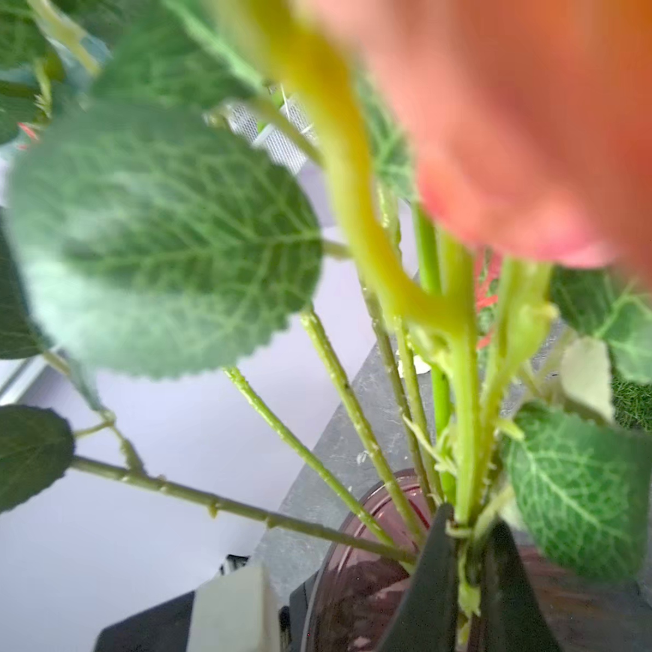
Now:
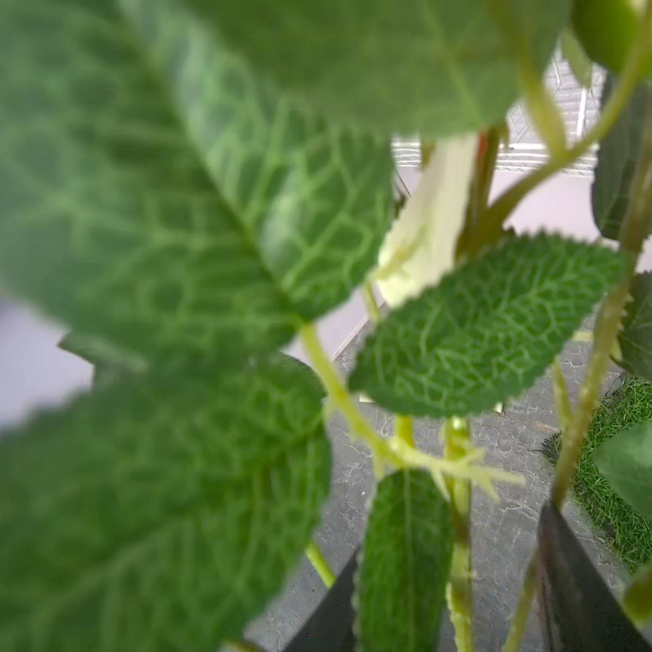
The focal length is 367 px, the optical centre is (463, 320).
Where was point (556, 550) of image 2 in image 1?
on the gripper
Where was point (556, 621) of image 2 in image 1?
on the gripper
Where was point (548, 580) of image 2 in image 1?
on the gripper
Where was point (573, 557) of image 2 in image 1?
on the gripper
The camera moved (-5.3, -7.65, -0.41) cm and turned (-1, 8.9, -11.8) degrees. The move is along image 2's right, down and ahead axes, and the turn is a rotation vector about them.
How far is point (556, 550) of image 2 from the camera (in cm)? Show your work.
In image 1: it moves with the camera, so can't triangulate
Depth by eye ≈ 7.7 cm
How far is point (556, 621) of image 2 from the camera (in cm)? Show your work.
In image 1: it moves with the camera, so can't triangulate
Depth by eye ≈ 7.5 cm
